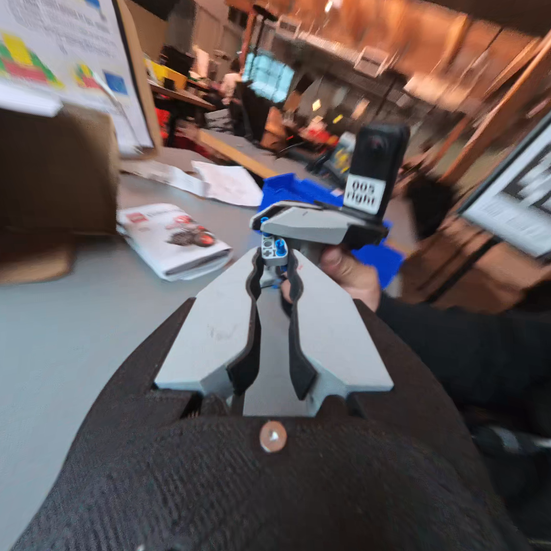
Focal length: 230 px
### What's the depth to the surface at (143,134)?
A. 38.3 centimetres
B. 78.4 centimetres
A

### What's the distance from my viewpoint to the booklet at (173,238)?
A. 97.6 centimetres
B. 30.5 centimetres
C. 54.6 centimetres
B

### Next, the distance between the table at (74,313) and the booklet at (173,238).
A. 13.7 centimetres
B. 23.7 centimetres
A

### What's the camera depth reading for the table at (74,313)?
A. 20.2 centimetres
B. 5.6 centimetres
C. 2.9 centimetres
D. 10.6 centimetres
A

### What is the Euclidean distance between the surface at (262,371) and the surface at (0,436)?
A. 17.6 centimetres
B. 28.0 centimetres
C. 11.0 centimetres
A

